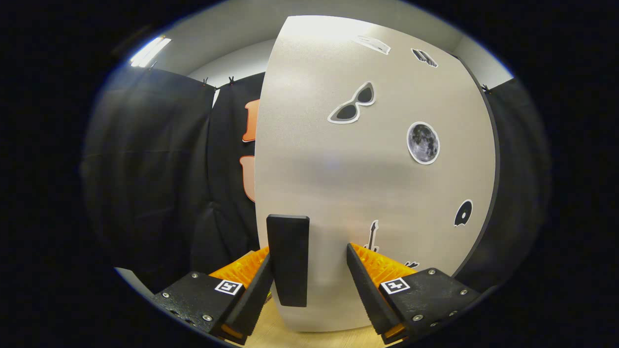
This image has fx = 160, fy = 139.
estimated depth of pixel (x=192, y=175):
879mm
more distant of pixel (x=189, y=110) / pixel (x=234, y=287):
pixel (x=189, y=110)
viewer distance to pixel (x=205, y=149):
960mm
